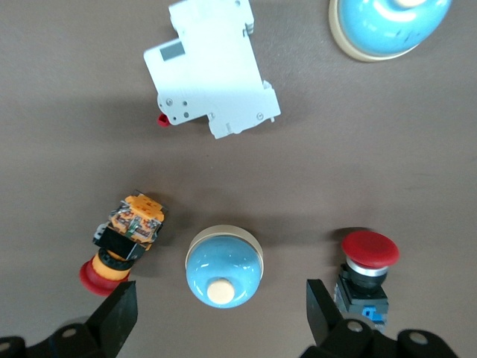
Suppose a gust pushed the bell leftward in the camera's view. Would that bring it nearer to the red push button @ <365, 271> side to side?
no
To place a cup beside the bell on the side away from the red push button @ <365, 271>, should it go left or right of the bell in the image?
left
